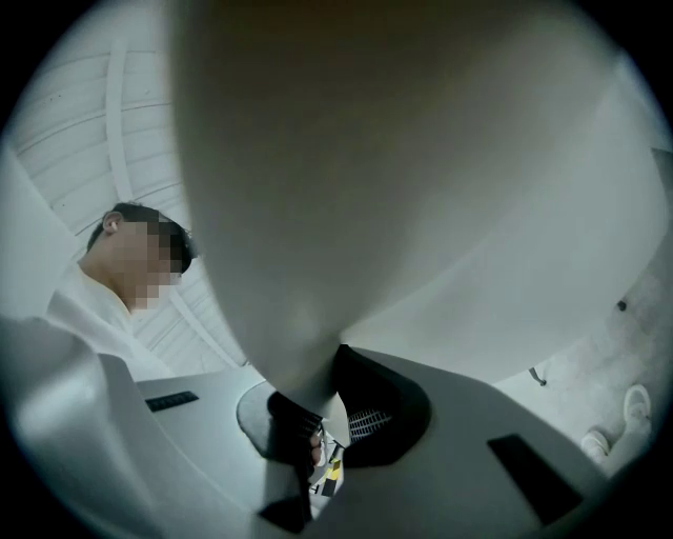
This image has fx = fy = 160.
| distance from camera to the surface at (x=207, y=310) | 2.0 m |
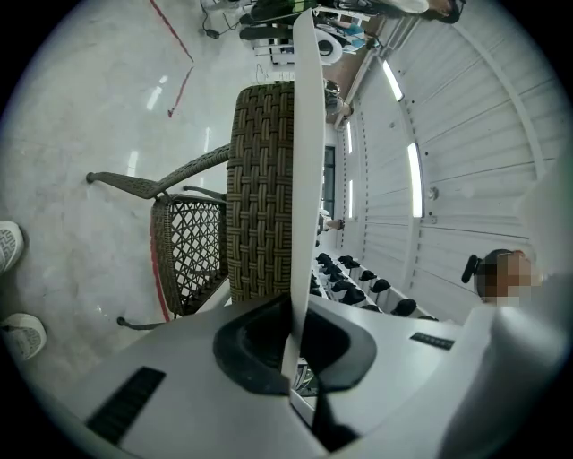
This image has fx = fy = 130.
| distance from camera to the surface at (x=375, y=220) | 3.3 m |
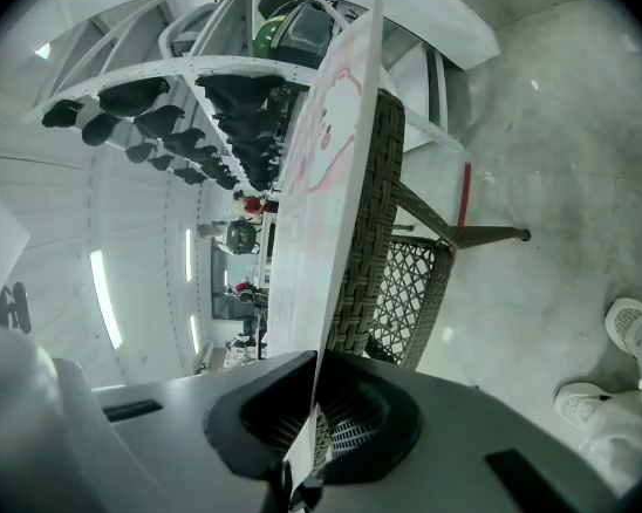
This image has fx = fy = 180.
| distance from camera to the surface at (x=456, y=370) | 0.5 m |
